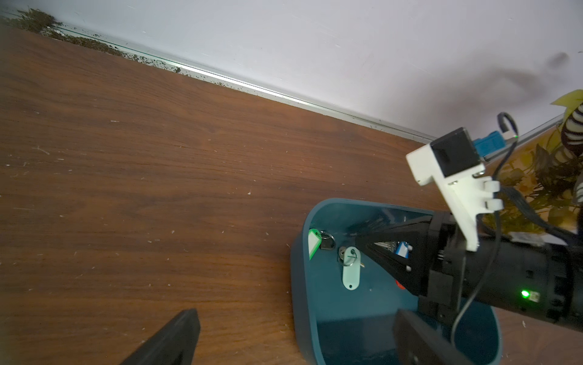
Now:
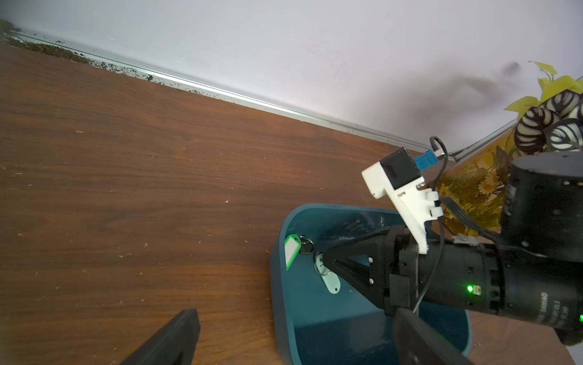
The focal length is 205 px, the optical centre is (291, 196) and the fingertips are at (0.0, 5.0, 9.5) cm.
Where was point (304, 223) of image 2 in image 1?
[326, 218]
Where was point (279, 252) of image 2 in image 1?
[303, 245]
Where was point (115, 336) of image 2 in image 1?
[144, 317]
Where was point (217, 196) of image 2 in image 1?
[240, 188]
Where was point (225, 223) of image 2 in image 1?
[247, 215]
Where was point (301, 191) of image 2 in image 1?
[323, 186]
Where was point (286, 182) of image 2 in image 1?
[307, 176]
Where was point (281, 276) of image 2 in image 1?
[304, 270]
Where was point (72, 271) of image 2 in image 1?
[106, 253]
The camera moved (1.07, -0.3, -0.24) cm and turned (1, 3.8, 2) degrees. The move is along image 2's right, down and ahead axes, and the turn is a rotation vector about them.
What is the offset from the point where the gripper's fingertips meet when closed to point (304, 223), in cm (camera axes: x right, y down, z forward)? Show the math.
Match in image 1: (326, 218)
Lens distortion: small
With the camera's turn undone = (326, 218) rotated by (-1, -3.8, -2) degrees = (313, 220)
Shift in x = 313 − 304 = 9 px, too small to triangulate
Depth ≈ 24.4 cm
Right of the camera ≈ 1.5 cm
Down from the camera ≈ 2.9 cm
From the fingertips = (right, down, depth) − fingertips = (1.5, 2.9, 24.4) − (0.0, 5.0, 9.5) = (1.5, -2.1, 14.9) cm
Would closing now pinch that exact spot? no
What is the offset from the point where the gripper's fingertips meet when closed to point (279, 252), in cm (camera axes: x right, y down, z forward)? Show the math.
Match in image 1: (303, 245)
Lens distortion: small
With the camera's turn undone = (303, 245) rotated by (-1, -3.8, -2) degrees = (291, 248)
Shift in x = 291 − 279 = 12 px
Pixels from centre = 291 − 291 = 0 px
Depth = (focal length × move right − pixels from centre × move ahead) ÷ shift = (205 × 1.07 − 0 × (-0.24)) ÷ 12 = (219.35 − 0) ÷ 12 = 219.35 ÷ 12 = 18.3 cm
Right of the camera ≈ -1.1 cm
Down from the camera ≈ 4.6 cm
From the fingertips = (right, down, depth) − fingertips = (-1.1, 4.6, 18.3) − (0.0, 5.0, 9.5) = (-1.1, -0.4, 8.8) cm
Would closing now pinch that exact spot? no
